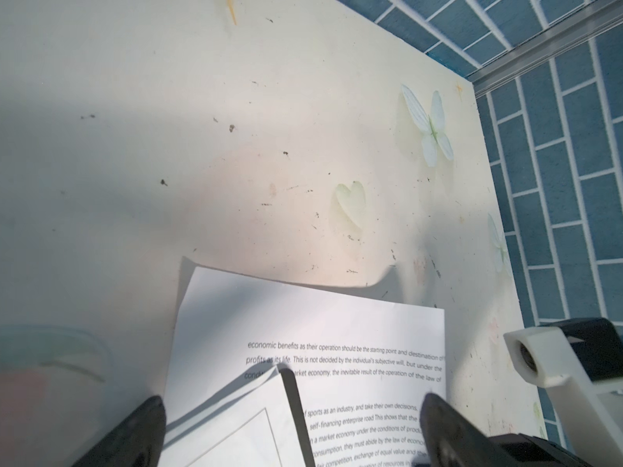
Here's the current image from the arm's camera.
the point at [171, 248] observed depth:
10.3 cm
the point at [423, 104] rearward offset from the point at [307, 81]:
13.3 cm
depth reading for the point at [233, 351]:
11.3 cm
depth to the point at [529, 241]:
50.4 cm
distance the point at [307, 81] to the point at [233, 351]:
16.2 cm
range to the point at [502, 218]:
52.8 cm
